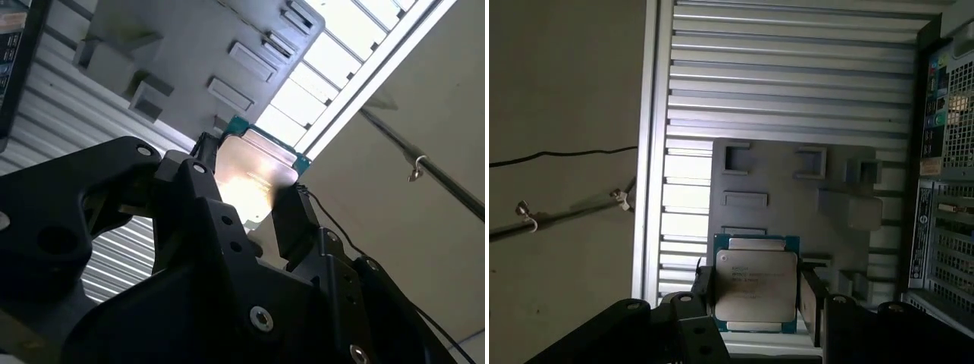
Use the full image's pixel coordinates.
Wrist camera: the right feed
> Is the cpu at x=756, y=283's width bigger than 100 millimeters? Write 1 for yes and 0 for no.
0
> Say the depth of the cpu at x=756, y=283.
156 millimeters
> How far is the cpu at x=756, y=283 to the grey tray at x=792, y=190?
256 millimeters
